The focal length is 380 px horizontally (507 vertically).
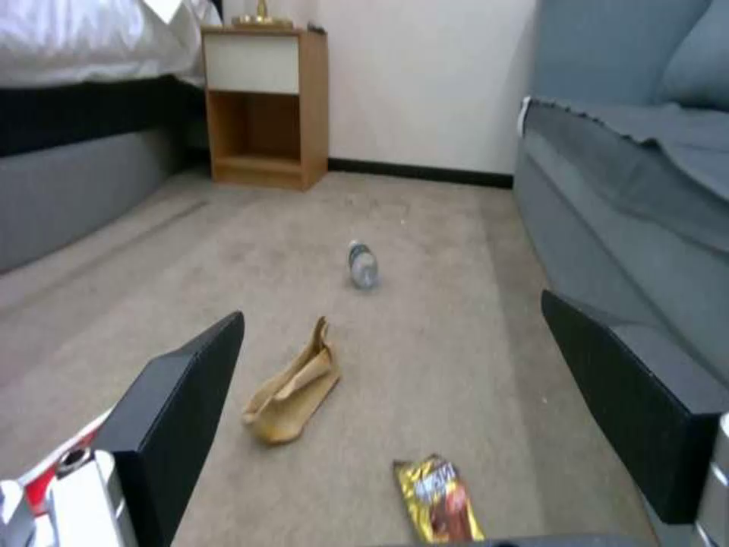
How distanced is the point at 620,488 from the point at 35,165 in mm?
1238

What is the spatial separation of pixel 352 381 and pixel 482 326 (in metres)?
0.30

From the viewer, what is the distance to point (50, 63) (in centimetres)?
86.1

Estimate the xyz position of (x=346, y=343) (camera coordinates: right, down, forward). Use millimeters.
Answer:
(-32, 101, 684)

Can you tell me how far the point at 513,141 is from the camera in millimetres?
1547

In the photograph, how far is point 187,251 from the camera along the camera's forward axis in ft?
3.21

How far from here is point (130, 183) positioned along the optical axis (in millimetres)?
1203

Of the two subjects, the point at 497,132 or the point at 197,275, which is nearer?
the point at 197,275

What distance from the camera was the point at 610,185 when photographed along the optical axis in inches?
20.81

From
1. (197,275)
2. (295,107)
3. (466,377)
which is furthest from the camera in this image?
(295,107)

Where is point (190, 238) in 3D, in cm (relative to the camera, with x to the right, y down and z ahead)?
(-48.4, -6.3, 104.5)

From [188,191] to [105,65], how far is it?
1.439 feet

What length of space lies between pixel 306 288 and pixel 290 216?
436mm

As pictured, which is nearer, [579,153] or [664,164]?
[664,164]

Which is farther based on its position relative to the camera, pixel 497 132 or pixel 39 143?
pixel 497 132

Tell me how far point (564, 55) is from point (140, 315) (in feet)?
4.59

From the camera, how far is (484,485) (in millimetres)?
459

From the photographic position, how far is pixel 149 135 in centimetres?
130.0

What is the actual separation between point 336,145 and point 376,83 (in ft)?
0.89

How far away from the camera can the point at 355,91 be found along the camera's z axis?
5.328 ft

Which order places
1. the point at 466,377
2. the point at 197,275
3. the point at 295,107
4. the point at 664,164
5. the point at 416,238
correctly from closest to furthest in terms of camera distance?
the point at 664,164 → the point at 466,377 → the point at 197,275 → the point at 416,238 → the point at 295,107

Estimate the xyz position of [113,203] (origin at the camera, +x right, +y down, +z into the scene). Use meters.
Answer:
(-0.758, -0.149, 1.125)

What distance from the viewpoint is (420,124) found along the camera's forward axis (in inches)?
63.23
